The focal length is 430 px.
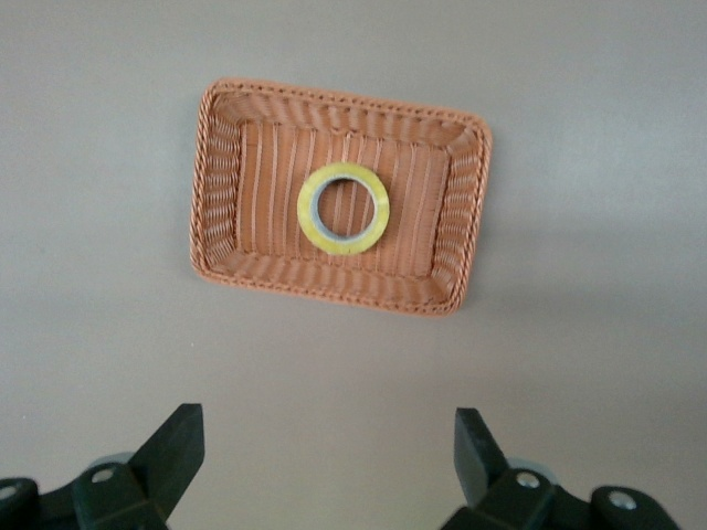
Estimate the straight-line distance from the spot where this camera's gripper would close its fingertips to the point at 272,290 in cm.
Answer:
38.5

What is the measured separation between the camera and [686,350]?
0.59 m

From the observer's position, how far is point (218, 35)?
1.783 ft

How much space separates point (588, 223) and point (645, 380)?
242mm

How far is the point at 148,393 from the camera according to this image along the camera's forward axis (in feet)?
2.06

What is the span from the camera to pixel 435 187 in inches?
22.12

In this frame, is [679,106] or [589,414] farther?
[589,414]

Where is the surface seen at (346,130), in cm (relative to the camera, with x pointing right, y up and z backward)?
(-1.4, 17.7, -54.5)

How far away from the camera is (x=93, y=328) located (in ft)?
2.02

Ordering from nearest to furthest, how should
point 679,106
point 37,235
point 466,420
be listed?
point 466,420 < point 679,106 < point 37,235

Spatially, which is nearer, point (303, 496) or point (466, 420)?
point (466, 420)

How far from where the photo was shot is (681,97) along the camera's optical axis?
0.54m

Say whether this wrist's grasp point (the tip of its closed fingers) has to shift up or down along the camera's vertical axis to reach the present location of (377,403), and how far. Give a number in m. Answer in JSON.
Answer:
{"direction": "down", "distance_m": 0.131}

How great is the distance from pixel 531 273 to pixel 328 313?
0.28 meters

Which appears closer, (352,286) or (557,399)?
(352,286)

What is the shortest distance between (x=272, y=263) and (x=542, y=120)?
0.40 m

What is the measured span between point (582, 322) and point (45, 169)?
30.14 inches

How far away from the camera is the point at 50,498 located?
103 millimetres

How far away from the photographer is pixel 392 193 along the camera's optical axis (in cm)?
56.5

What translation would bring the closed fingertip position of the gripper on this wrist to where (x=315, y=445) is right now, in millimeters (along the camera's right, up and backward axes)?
(-51, -198, -468)

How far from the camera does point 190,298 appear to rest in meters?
0.60

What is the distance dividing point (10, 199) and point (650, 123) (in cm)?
85.9

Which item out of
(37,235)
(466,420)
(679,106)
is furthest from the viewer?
(37,235)

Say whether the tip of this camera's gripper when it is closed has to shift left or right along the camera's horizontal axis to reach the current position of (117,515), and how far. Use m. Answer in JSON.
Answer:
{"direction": "left", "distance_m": 0.037}

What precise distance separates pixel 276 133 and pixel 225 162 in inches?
3.00

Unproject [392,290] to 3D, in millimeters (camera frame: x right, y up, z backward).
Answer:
(46, -27, -557)

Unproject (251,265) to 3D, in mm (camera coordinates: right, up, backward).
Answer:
(-139, 6, -564)
